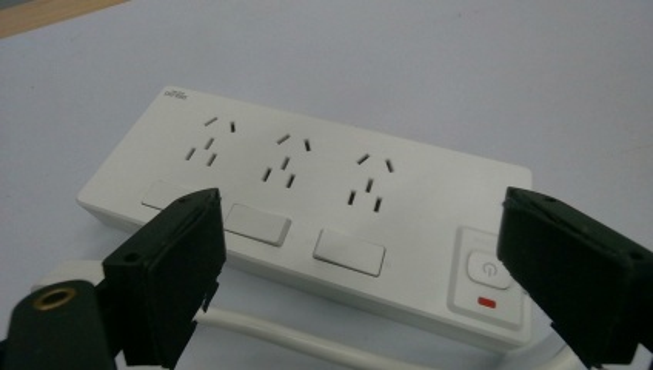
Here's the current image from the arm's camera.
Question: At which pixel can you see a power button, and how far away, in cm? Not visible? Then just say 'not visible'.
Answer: 487,270, 14 cm

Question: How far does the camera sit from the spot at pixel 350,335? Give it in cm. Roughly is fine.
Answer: 15 cm

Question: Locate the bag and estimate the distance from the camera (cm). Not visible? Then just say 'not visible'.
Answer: not visible

